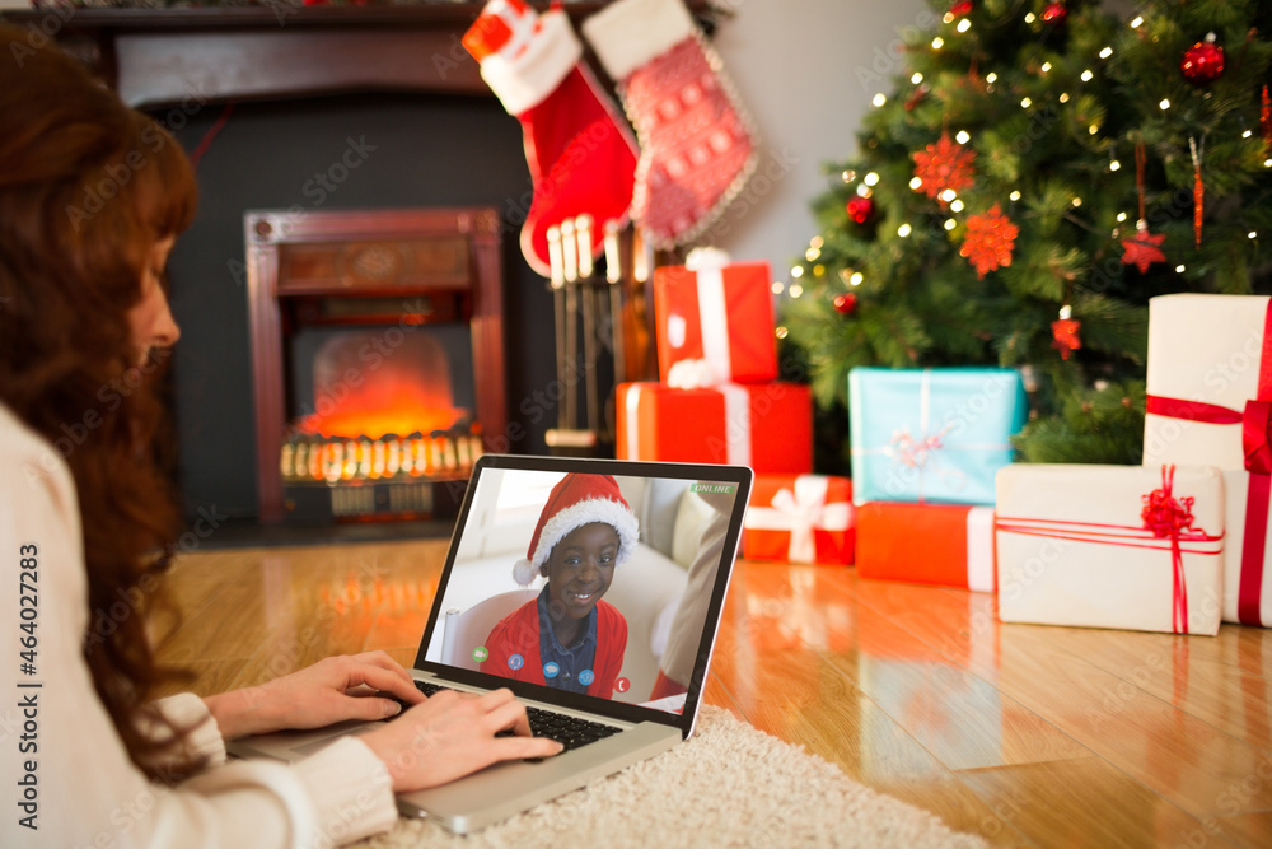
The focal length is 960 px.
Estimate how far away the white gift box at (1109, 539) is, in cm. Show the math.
Edges: (995, 549), (1223, 549)
Actual size ≈ 36.7 cm
Apparent size = 1223 - 995 = 228 px
Depth = focal length · actual size / apparent size = 960 · 36.7 / 228 = 154.5 cm
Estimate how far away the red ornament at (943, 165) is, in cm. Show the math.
Edges: (944, 132), (943, 191)
Actual size ≈ 12.7 cm
Apparent size = √((944 - 943)² + (191 - 132)²) = 59 px
Depth = focal length · actual size / apparent size = 960 · 12.7 / 59 = 206.6 cm
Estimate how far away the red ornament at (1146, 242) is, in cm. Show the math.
Edges: (1143, 219), (1143, 272)
Actual size ≈ 10.2 cm
Apparent size = 272 - 219 = 53 px
Depth = focal length · actual size / apparent size = 960 · 10.2 / 53 = 184.8 cm
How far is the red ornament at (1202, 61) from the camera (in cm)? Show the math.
Edges: (1209, 32), (1209, 82)
Actual size ≈ 8.8 cm
Apparent size = 82 - 32 = 50 px
Depth = focal length · actual size / apparent size = 960 · 8.8 / 50 = 169.0 cm
